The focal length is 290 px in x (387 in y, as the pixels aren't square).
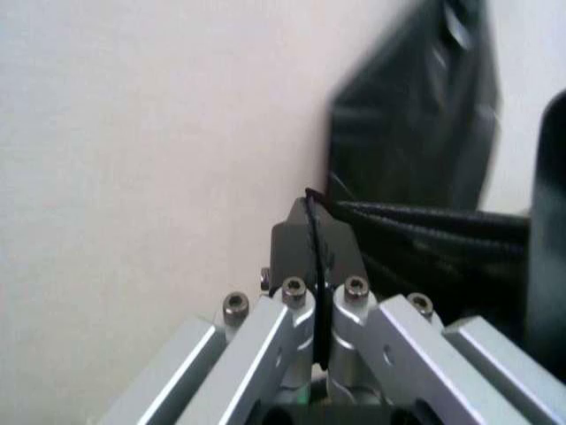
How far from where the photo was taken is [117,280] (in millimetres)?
315

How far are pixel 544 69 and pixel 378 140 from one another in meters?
0.31

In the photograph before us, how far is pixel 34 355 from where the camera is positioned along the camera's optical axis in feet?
1.02

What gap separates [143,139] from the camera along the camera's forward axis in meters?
0.28

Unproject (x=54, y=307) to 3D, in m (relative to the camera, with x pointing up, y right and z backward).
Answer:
(-0.076, -0.239, -0.301)

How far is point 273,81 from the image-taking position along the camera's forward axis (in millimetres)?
301

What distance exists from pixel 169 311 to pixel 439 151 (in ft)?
1.25

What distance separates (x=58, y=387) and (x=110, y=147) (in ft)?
0.77

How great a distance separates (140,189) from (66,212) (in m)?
0.07

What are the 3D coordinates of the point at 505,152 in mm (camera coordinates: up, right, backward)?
(72, 369, -470)

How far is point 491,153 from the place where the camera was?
1.420 feet

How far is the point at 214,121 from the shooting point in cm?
29.4

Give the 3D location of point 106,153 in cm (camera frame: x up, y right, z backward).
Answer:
(4.1, -16.4, -26.9)

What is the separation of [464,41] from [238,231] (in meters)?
0.32

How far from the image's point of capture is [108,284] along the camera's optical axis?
12.31 inches

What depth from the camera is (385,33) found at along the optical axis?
1.070 ft

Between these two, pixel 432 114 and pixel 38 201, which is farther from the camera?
pixel 432 114

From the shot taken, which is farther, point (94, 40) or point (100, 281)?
point (100, 281)

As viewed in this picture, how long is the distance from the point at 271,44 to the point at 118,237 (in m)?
0.22

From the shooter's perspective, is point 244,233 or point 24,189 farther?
point 244,233

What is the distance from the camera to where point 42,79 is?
233 mm
